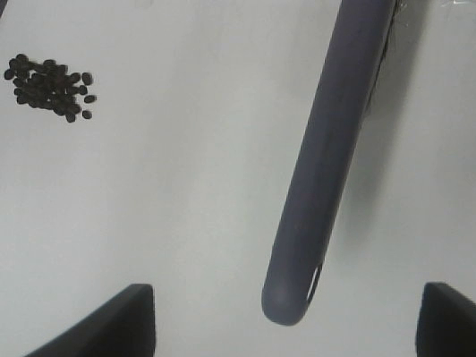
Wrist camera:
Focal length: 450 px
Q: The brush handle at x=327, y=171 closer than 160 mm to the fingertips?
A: yes
